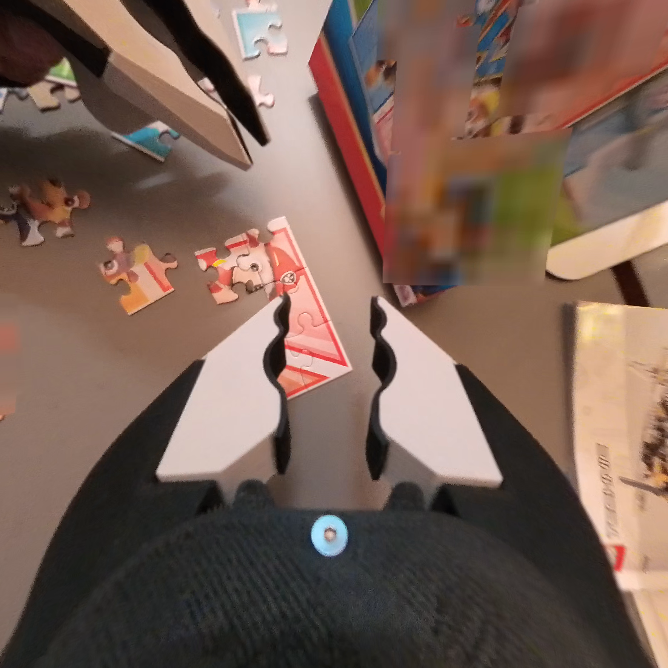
[request] Let me know whether the point at (x=80, y=42) is farther from the camera than 0.075 m.
[reply] Yep
[request] Report the depth value at the point at (x=224, y=61). Reply in plain English.
[reply] Roughly 0.13 m.
[request] What's the 3D distance the point at (x=224, y=61) to the point at (x=259, y=400)? Reply in plain English.
[reply] Close to 0.15 m.
[request] Does the camera see the point at (x=57, y=417) from a shorter distance than the point at (x=259, y=400)?
[reply] Nope
[request] Work out whether the point at (x=325, y=109) or the point at (x=357, y=66) is the more distant one. Reply in plain English.
[reply] The point at (x=325, y=109).
[request] Please report the distance between the lens and the point at (x=90, y=643). Reply in plain English.
[reply] Maybe 0.04 m.
[request] Distance, the point at (x=80, y=42) to the point at (x=90, y=643)? Reply in plain English.
[reply] 0.16 m
